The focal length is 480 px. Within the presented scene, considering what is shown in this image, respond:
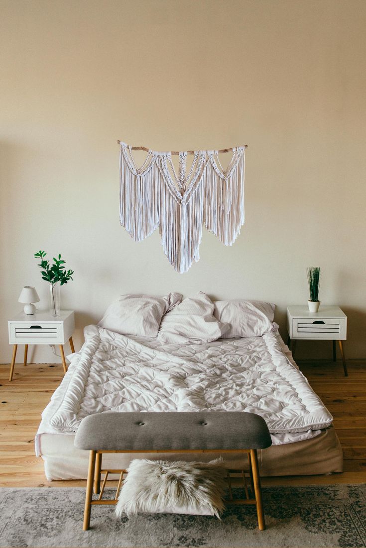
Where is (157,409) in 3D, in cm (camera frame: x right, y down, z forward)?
(-13, 69, 246)

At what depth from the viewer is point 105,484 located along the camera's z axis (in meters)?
2.23

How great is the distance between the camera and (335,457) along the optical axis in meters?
2.32

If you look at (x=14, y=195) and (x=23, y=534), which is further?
(x=14, y=195)

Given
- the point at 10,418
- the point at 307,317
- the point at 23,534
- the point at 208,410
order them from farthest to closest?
the point at 307,317
the point at 10,418
the point at 208,410
the point at 23,534

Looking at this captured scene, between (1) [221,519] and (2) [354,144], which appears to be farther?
(2) [354,144]

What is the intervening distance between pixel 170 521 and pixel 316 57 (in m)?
3.42

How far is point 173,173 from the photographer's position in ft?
9.79

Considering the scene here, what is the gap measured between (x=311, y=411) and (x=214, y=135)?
2.33m

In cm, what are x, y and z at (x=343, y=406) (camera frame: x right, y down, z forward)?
(105, 87, 314)

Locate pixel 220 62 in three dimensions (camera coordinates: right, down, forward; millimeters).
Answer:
(293, -1662, 3768)

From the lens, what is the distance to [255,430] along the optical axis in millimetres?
1923

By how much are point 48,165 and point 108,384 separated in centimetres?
195

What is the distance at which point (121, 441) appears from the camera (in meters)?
1.90

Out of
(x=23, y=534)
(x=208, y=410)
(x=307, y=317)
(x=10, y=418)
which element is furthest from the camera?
(x=307, y=317)

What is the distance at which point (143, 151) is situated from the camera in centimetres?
381

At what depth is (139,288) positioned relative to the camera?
3986 millimetres

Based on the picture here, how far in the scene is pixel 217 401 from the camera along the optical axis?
255cm

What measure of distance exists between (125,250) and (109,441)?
87.3 inches

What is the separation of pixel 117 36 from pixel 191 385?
8.99 feet

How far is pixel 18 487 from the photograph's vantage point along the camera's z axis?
2.27 metres

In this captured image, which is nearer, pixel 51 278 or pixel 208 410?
pixel 208 410

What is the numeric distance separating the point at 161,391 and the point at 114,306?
128 cm
